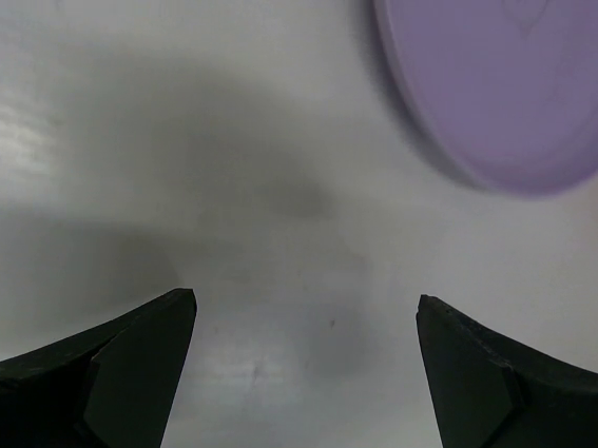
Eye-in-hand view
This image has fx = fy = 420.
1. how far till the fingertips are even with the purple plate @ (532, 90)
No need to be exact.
Approx. 12 centimetres
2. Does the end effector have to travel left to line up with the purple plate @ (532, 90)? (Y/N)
N
